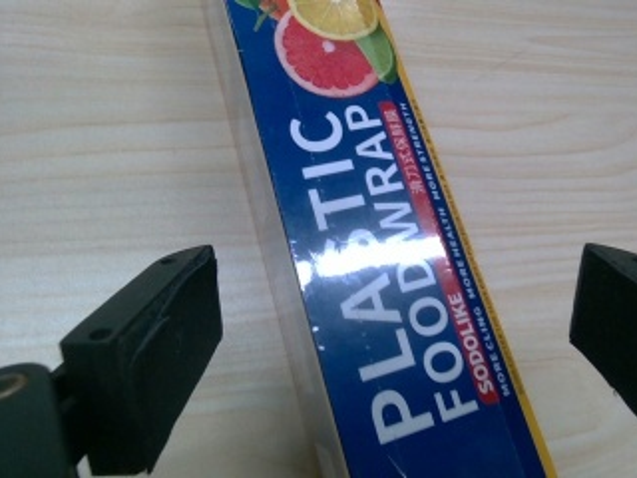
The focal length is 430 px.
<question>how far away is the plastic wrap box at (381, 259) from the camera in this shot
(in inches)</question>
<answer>The camera is 4 inches from the plastic wrap box at (381, 259).</answer>
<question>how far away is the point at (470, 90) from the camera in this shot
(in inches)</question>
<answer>The camera is 8 inches from the point at (470, 90).</answer>
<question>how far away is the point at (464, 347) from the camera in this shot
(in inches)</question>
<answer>The camera is 4 inches from the point at (464, 347).</answer>
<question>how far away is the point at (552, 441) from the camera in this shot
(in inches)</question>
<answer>The camera is 6 inches from the point at (552, 441).</answer>
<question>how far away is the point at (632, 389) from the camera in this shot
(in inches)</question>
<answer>The camera is 3 inches from the point at (632, 389).</answer>
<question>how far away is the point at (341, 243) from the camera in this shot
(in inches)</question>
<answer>The camera is 4 inches from the point at (341, 243).</answer>
